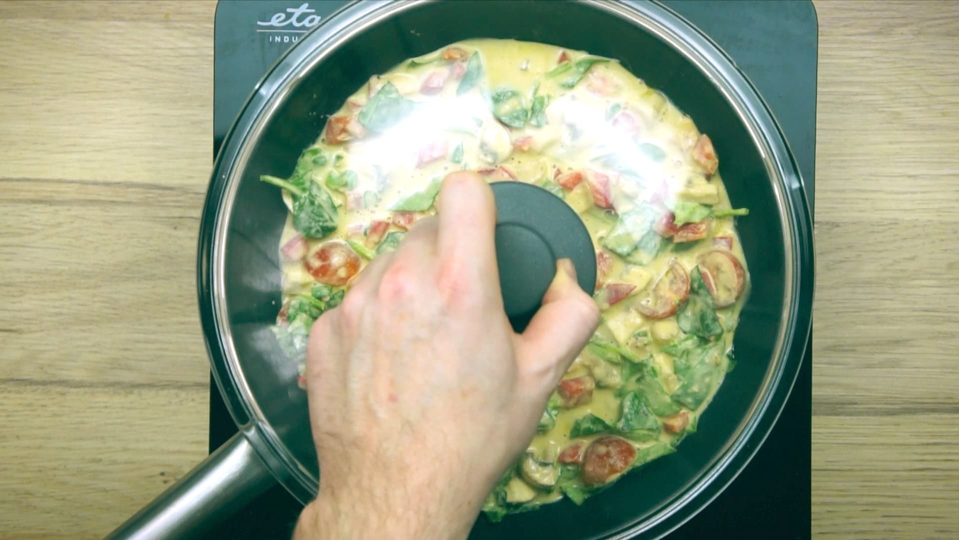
Identify the larger of the black lid knob and the red tomato slice at pixel <606, 460>.
A) the red tomato slice
B) the black lid knob
B

Ignore everything else; how wide is the green leafy vegetable at pixel <309, 207>?
A) 2.2 centimeters
B) 4.5 centimeters
A

Determine whether the red tomato slice at pixel <606, 460> is narrower than 0.9 centimeters.
A) Yes
B) No
B

